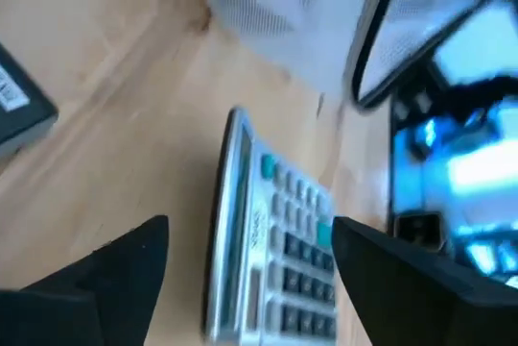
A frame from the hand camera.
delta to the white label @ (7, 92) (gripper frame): Left: 9.3 centimeters, up: 4.5 centimeters, forward: 3.0 centimeters
